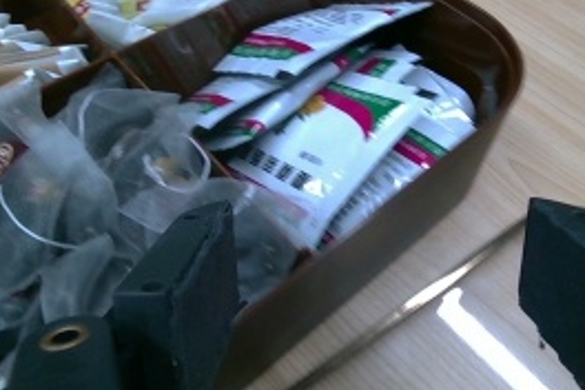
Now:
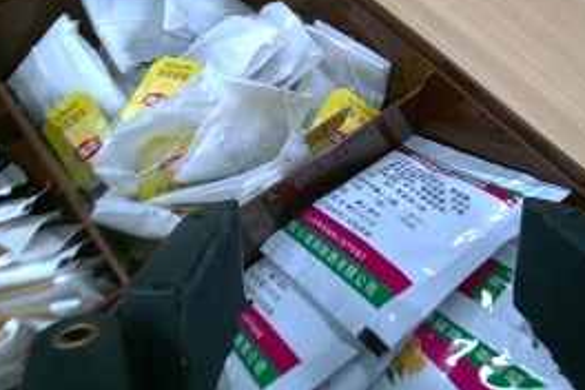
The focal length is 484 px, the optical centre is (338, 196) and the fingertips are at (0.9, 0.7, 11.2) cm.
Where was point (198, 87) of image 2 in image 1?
out of view
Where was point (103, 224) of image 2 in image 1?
[94, 27]
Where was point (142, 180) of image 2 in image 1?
[124, 6]
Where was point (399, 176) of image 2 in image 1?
[316, 14]
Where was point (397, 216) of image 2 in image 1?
[311, 29]
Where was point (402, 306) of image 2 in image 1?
[306, 61]
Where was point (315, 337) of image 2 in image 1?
[246, 92]
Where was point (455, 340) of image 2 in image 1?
[348, 93]
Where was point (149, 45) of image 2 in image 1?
out of view
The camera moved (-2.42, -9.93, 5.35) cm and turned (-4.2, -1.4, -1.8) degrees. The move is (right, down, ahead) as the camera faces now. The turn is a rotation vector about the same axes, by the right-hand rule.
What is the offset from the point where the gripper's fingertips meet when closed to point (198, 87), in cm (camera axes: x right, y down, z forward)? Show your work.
Same point in image 1: out of view, so can't triangulate
Depth by eye ≈ 16.7 cm
Right of the camera = (x − centre x) × depth ÷ focal length = (198 − 338) × 16.7 ÷ 484 = -4.8 cm
Down from the camera = (y − centre y) × depth ÷ focal length = (87 − 196) × 16.7 ÷ 484 = -3.8 cm
From the fingertips = (right, down, depth) − fingertips = (-4.8, -3.8, 16.7) − (0.9, 0.7, 11.2) = (-5.7, -4.5, 5.5) cm
Would closing now pinch that exact spot? no
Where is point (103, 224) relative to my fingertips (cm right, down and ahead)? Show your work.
Same point in image 1: (94, 27)
Lens distortion: small
With the camera's turn undone = (94, 27) rotated by (4.2, 1.4, 1.8) degrees = (108, -19)
Disparity in y = -19 − 224 = -243 px
Pixels from centre = -19 − 196 = -215 px
Depth = (focal length × move down − pixels from centre × move ahead) ÷ disparity = (484 × (-9.93) − (-215) × 5.35) ÷ (-243) = (-4806.12 − (-1150.25)) ÷ (-243) = -3655.87 ÷ (-243) = 15.0 cm
Right of the camera = (x − centre x) × depth ÷ focal length = (103 − 338) × 15.0 ÷ 484 = -7.3 cm
Down from the camera = (y − centre y) × depth ÷ focal length = (224 − 196) × 15.0 ÷ 484 = 0.9 cm
From the fingertips = (right, down, depth) − fingertips = (-7.3, 0.9, 15.0) − (0.9, 0.7, 11.2) = (-8.2, 0.2, 3.8) cm
Would closing now pinch that exact spot? no
